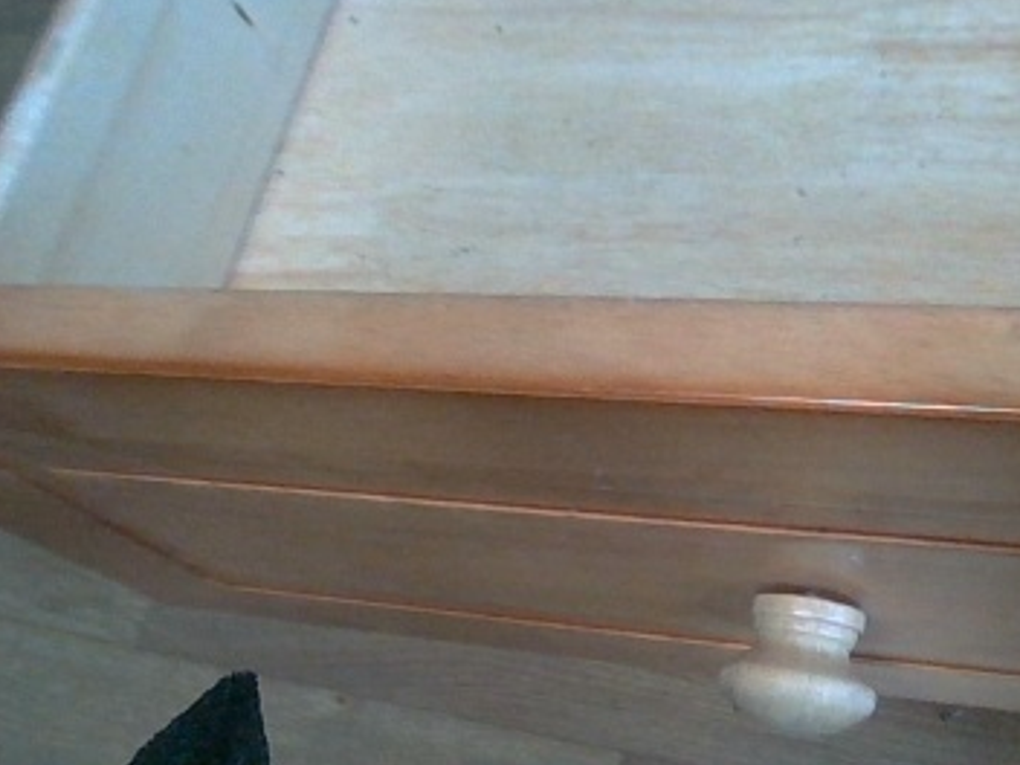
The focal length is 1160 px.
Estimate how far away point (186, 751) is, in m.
0.085
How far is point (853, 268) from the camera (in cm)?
25.5
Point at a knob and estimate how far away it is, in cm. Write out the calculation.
Location: (795, 682)
Endpoints: (796, 595), (796, 734)
Span in the image = 734 - 595 = 139 px
Physical span ≈ 2.2 cm
Depth = focal length × physical span / span in the image = 1160 × 2.2 / 139 = 18.4 cm
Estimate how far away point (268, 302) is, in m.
0.151
